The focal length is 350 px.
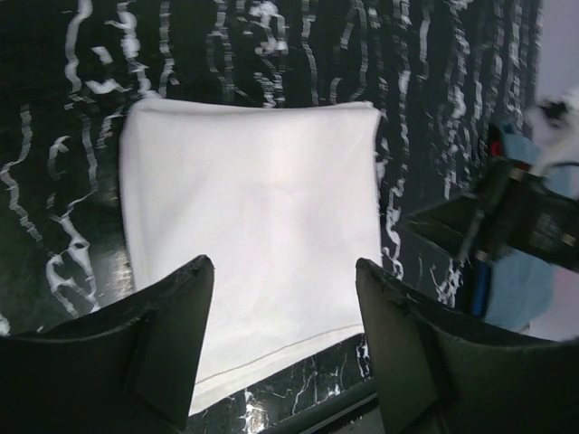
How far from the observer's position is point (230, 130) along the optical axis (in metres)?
0.282

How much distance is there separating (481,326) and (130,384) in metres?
0.078

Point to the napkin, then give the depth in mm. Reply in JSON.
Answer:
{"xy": [253, 199], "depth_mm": 303}

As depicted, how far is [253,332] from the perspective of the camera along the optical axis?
0.321m

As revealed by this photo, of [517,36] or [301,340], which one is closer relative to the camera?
[301,340]

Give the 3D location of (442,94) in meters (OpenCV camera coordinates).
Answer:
(0.200, -0.165, 0.460)

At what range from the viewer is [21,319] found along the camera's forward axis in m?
0.219

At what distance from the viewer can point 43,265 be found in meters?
0.223

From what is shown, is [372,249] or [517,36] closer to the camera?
[372,249]

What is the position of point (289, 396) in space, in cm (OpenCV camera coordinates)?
(-0.1, 18.0, 35.7)

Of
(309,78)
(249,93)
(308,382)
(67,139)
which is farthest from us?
(308,382)

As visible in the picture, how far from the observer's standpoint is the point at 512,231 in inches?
12.33

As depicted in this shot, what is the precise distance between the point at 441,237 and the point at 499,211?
2.26 inches

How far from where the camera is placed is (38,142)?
21.4cm

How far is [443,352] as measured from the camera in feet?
0.222

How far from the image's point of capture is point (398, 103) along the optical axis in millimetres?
410

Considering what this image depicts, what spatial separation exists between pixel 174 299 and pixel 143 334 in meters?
0.020

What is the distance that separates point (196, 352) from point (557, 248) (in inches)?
12.07
